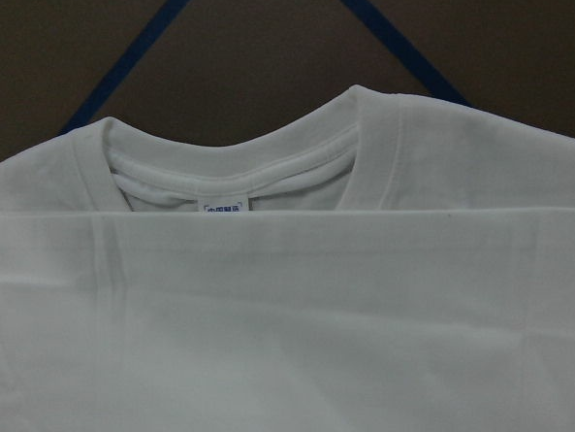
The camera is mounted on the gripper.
How far is pixel x=482, y=337 from me, looking through this camera (millimeters)? Roughly is fine.

About 235 mm

How far is pixel x=514, y=274 from me, looking through this camera (millimeters)? Roughly is fine.

About 229 mm

How far is the small white neck label seen at x=225, y=208 from me, looking through this camera (millimeters)? Roughly is fine.

About 256 mm

How far is pixel x=467, y=415 from me, looking through this camera (millimeters)? Roughly is fine.

About 238 mm

How far is pixel x=401, y=181 from me, looking through this camera (millimeters)? Roughly is fine.

About 235 mm

How far is pixel x=376, y=339 from me, looking through this camera (millimeters)? Roughly is fine.

About 246 mm

Compute the depth of pixel x=500, y=181 in camera coordinates. (Unit: millimeters) Roughly is fine.

About 227 mm

I'd like the distance from the camera to pixel x=558, y=148. (Unit: millimeters) Roughly is fine.

About 218 mm

